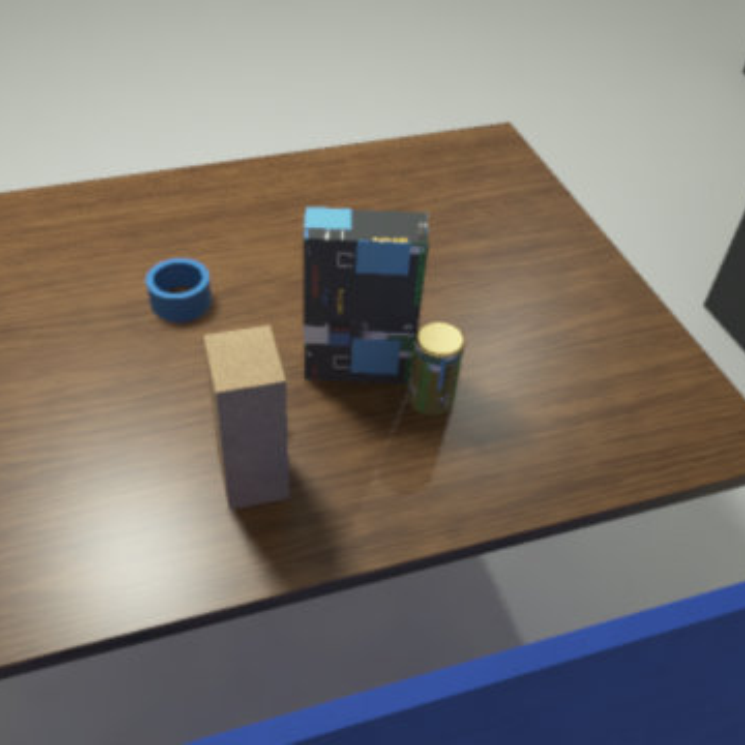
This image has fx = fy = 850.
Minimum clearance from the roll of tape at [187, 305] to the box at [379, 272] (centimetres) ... 17.7
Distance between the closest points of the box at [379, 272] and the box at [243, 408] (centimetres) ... 12.5
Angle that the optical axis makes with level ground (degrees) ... 46
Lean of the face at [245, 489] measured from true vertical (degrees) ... 0
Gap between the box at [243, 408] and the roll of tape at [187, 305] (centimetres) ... 27.1
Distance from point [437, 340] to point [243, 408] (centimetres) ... 30.7
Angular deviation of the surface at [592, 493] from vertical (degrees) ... 90
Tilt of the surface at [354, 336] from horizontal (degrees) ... 90
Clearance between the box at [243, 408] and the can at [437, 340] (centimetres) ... 20.1
